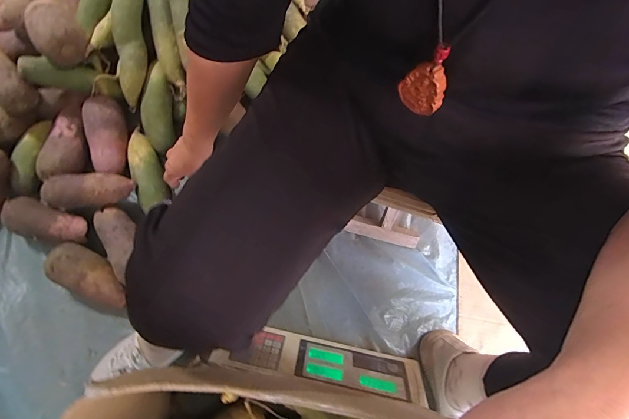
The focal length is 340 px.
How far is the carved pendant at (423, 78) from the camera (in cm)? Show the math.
Edge pixels: (399, 97), (451, 48)
True size ~ 5.3 cm
Size in pixels = sqrt((451 - 399)**2 + (97 - 48)**2) = 71 px
Depth = focal length * true size / size in pixels = 340 * 5.3 / 71 = 25.4 cm
